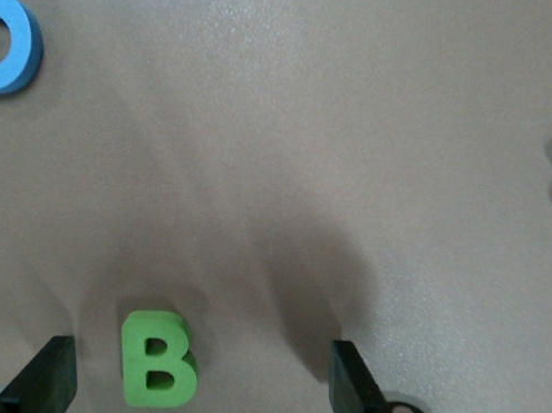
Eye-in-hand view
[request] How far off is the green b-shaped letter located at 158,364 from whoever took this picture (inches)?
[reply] 6 inches
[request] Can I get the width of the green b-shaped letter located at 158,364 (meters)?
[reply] 0.02 meters
